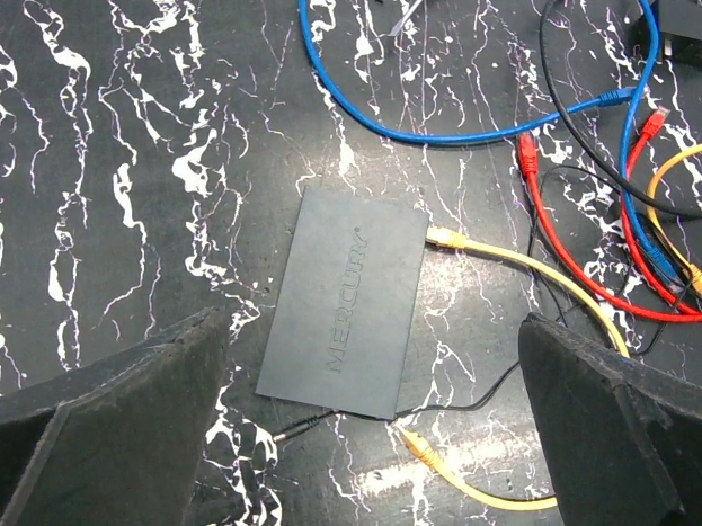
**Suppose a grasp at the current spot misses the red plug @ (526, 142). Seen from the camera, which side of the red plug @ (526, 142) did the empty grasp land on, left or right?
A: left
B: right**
A

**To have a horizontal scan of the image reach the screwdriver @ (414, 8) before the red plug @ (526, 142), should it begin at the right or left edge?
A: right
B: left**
B

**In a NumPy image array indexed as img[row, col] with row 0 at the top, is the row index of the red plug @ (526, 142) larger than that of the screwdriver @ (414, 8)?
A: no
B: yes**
B

